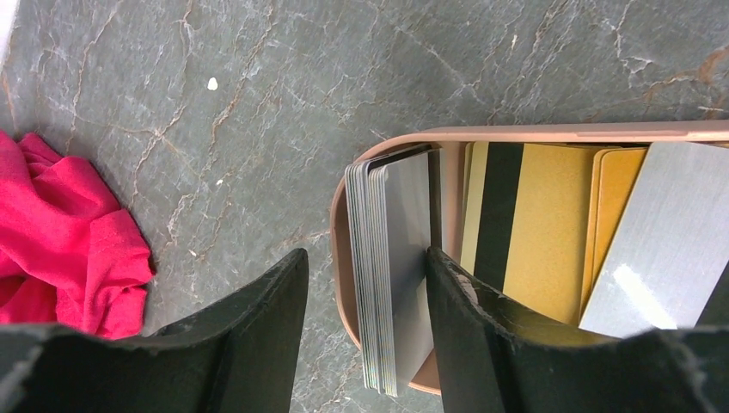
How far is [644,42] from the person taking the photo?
0.126 metres

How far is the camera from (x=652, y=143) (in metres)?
0.114

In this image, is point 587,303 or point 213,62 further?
point 213,62

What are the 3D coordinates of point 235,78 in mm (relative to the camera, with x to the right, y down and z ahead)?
(-71, -68, 195)

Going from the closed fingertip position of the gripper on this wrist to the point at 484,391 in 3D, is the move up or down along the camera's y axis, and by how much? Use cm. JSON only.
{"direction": "down", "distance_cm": 1.7}

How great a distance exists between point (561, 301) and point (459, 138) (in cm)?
7.6

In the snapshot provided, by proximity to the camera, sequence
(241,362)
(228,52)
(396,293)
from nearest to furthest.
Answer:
(241,362) < (396,293) < (228,52)

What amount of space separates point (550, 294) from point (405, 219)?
6.5 cm

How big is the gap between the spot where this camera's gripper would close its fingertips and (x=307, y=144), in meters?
0.071

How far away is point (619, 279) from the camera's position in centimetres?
12.9

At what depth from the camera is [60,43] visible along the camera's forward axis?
24.2cm

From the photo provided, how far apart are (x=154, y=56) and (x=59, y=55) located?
8.9 centimetres

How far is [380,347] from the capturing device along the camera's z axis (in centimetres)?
13.2

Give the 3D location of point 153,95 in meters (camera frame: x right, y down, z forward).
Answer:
(-0.130, -0.068, 0.222)

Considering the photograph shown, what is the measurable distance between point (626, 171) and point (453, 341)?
0.080 m

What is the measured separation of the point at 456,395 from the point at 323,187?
0.400ft

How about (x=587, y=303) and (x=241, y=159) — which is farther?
(x=241, y=159)

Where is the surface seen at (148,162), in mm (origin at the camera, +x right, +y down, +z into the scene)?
(-144, -29, 239)

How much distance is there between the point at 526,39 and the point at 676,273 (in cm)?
9.7

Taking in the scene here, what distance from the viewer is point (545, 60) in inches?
5.46

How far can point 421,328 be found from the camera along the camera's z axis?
145mm

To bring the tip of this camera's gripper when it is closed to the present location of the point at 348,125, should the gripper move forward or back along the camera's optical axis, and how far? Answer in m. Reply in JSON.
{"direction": "forward", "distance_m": 0.028}

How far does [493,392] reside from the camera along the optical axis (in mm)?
67

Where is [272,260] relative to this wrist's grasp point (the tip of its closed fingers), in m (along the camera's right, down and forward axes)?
(-0.056, 0.012, 0.071)

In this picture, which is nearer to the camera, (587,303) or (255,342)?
(255,342)

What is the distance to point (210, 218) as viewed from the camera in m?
0.231

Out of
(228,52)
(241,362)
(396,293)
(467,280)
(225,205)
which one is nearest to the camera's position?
(241,362)
